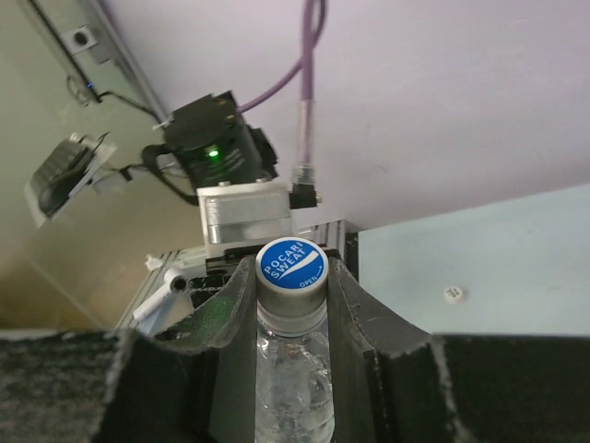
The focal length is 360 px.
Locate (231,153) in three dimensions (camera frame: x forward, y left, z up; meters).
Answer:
(0.251, 0.047, 0.049)

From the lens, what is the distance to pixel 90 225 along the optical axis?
1.067m

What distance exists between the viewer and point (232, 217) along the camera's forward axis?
184mm

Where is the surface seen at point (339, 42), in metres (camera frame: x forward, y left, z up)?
(0.667, -0.076, 0.336)

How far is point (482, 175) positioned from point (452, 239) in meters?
0.177

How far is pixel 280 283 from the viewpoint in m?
0.125

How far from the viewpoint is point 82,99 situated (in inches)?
32.42

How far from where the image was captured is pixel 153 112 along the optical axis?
78.1 cm

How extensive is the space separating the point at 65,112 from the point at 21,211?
0.371 metres

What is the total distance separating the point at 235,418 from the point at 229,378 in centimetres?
1.2

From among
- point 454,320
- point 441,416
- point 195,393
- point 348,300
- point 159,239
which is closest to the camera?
point 441,416

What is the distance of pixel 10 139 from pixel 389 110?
919mm

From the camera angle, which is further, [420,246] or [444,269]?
[420,246]

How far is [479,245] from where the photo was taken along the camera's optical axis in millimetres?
686

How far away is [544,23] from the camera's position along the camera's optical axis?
0.606 m

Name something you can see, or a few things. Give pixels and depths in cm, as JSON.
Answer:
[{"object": "small white cap", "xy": [452, 293], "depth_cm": 61.9}]

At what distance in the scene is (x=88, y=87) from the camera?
2.457 feet

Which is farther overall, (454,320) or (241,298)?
(454,320)
